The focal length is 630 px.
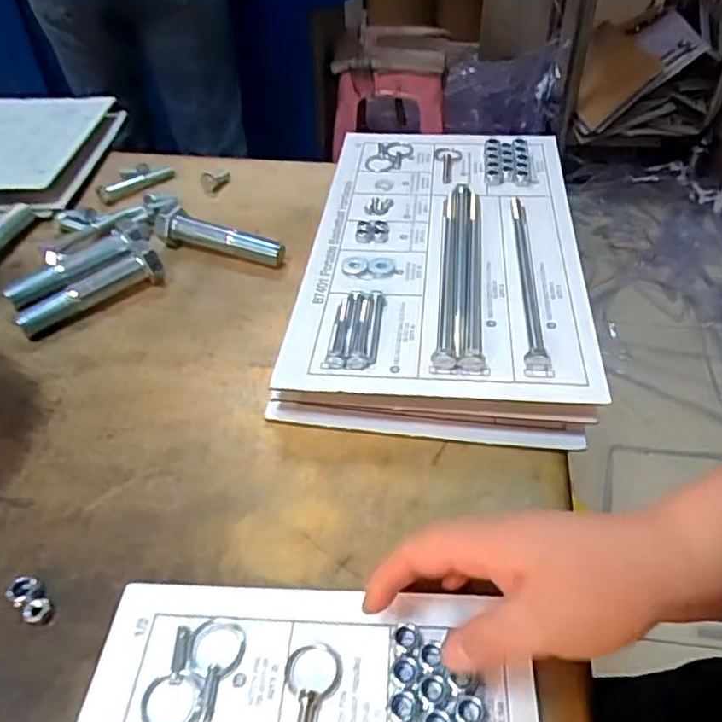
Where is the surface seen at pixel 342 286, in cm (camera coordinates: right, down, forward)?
(-1.5, -6.1, 51.4)

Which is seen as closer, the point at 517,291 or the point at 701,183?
the point at 517,291

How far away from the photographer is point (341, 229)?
576 millimetres

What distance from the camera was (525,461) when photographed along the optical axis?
0.43 m

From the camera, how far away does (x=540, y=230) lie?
0.56 metres

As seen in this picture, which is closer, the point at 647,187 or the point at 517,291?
the point at 517,291

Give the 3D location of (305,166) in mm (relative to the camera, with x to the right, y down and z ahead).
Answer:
(-65, -229, 744)

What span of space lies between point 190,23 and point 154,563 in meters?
1.04

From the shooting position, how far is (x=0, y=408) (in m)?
0.48

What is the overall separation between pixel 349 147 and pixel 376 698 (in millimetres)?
535

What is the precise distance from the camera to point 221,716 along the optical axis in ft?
1.05

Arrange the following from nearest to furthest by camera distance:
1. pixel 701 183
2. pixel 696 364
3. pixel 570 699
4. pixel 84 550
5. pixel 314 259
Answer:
pixel 570 699, pixel 84 550, pixel 314 259, pixel 696 364, pixel 701 183

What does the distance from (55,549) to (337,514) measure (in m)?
0.17

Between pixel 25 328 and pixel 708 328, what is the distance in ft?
5.32

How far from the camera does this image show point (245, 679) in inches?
13.01

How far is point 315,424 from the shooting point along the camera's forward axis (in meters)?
0.46

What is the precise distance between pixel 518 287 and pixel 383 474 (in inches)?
7.48

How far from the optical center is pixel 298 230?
0.66 meters

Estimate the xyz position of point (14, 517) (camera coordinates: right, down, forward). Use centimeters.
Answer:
(-22.0, 9.9, 41.0)

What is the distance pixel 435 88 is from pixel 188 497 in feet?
5.36

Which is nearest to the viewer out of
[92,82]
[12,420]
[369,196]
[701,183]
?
[12,420]

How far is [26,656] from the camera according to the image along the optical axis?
0.35 meters

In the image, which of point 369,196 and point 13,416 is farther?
point 369,196
